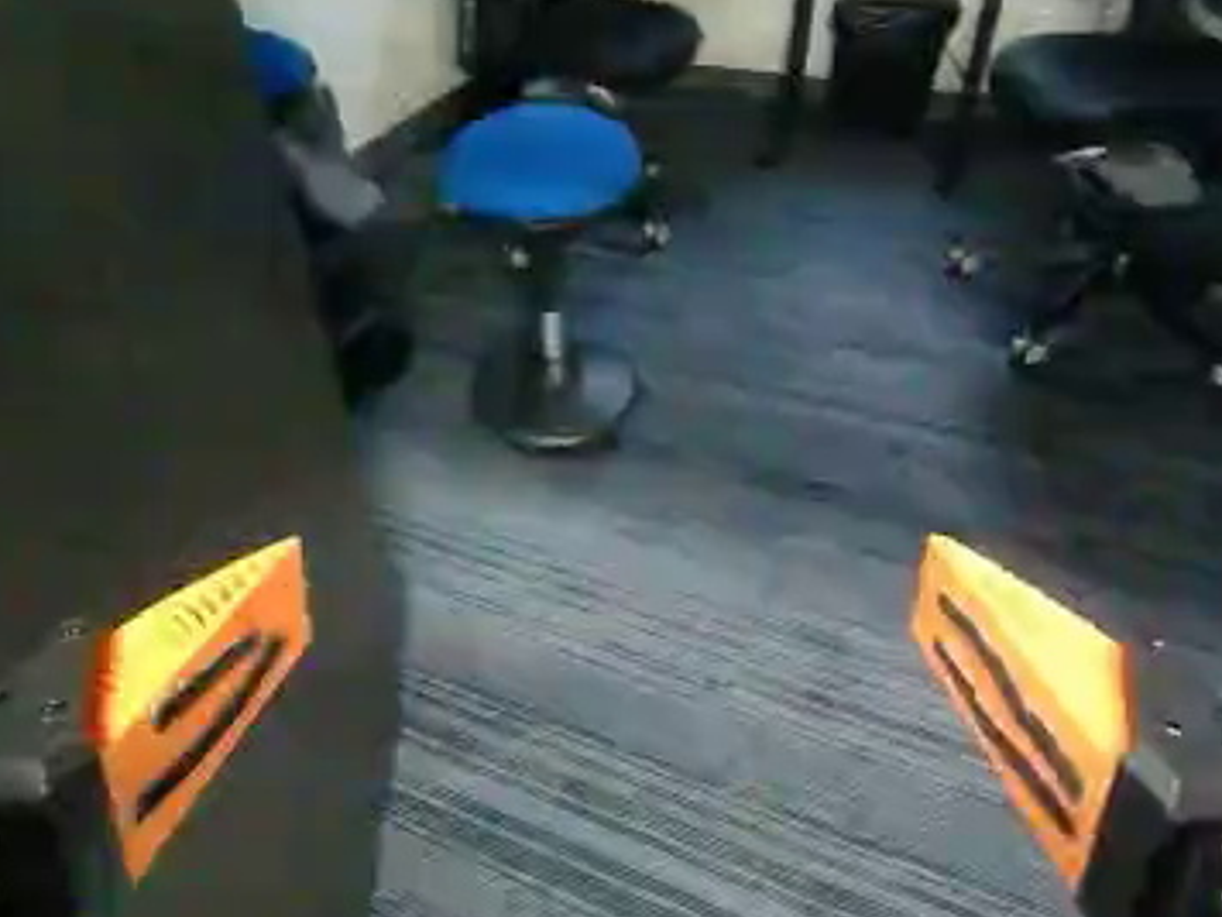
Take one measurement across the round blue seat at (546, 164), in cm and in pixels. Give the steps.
Actual size: about 31.2 cm
Opposite edges: (444, 164), (643, 164)
Size in the image = 643 - 444 = 199 px
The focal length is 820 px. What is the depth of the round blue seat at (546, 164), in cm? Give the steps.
Distance = focal length * actual size / size in the image = 820 * 31.2 / 199 = 128.6 cm
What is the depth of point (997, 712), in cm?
14.6
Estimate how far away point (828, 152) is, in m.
2.612
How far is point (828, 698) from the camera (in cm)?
115.0
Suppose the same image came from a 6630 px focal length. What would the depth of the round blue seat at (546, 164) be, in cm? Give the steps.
Distance = focal length * actual size / size in the image = 6630 * 31.2 / 199 = 1039.5 cm
